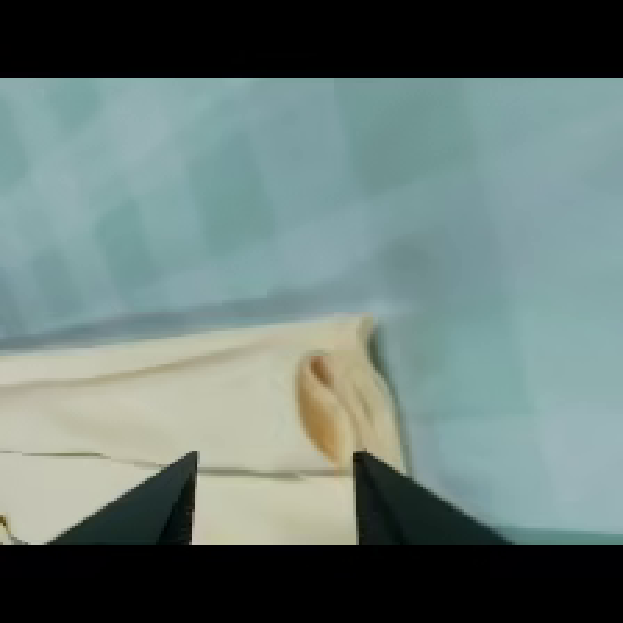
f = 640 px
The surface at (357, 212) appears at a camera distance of twenty-one centimetres.
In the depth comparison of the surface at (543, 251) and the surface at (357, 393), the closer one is the surface at (543, 251).
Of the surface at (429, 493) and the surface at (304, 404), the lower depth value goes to the surface at (429, 493).
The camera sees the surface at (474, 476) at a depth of twenty-two centimetres.
